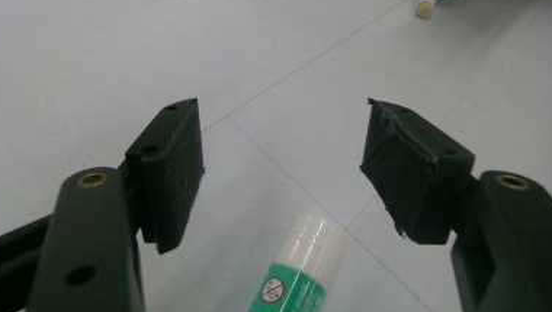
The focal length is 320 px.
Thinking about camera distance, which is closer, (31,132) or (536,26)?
(31,132)

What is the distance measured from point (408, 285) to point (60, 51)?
0.240 m

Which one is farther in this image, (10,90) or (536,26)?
(536,26)

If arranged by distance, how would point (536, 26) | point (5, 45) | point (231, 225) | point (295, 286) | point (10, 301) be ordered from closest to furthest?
point (10, 301)
point (295, 286)
point (231, 225)
point (5, 45)
point (536, 26)

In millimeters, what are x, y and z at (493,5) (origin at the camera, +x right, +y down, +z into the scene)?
(207, -144, 307)

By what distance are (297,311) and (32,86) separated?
7.34 inches

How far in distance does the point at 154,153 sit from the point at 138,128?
0.106 m

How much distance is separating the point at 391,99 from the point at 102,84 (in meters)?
0.185

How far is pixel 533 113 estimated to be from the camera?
234mm

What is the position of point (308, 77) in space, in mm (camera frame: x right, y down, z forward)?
(22, -53, 215)

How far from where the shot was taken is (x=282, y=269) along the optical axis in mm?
124

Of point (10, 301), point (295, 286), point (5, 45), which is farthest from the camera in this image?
point (5, 45)

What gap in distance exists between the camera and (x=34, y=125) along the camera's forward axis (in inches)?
6.38

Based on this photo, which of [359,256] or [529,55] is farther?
[529,55]

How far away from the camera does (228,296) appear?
13.7 centimetres

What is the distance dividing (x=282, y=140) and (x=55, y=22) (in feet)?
0.565

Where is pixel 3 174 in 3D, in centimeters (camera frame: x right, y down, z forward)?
(-13.2, 0.9, 14.6)

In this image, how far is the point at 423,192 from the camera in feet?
0.262

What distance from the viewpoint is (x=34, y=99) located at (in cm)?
17.0

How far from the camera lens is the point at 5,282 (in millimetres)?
62

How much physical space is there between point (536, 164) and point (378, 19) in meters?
0.155

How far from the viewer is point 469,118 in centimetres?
22.0

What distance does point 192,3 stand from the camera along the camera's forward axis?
235mm
